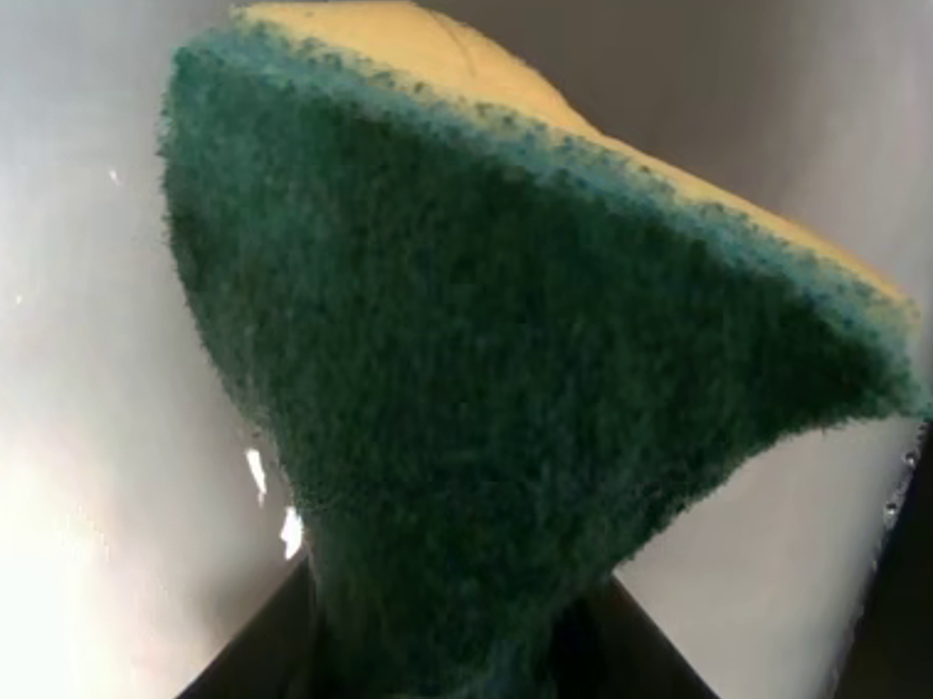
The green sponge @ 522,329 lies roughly 4.5 centimetres from the fingertips.
